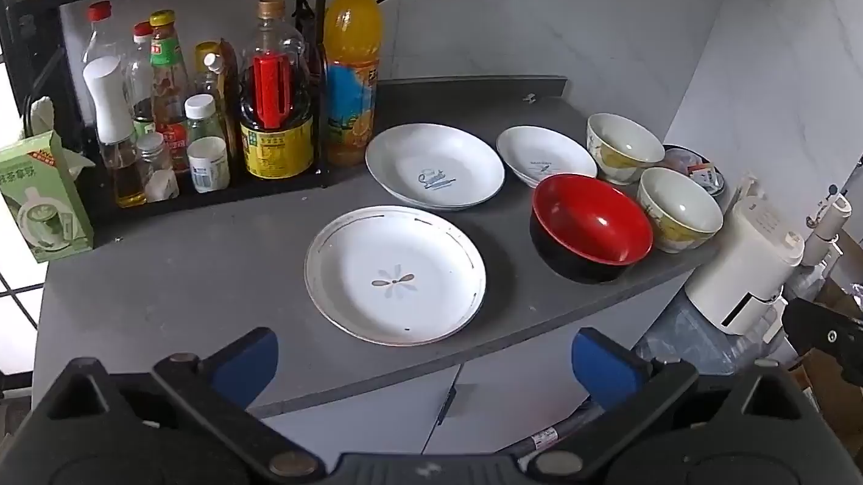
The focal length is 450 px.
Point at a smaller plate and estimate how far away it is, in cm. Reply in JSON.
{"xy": [436, 167], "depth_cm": 70.0}
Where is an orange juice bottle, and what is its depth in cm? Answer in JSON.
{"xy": [351, 24], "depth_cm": 53.1}
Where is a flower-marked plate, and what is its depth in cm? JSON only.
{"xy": [392, 274], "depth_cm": 52.7}
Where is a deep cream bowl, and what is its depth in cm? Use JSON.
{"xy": [629, 137], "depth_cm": 79.6}
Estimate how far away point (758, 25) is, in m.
0.930
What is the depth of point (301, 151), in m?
0.584
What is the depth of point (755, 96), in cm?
100.5
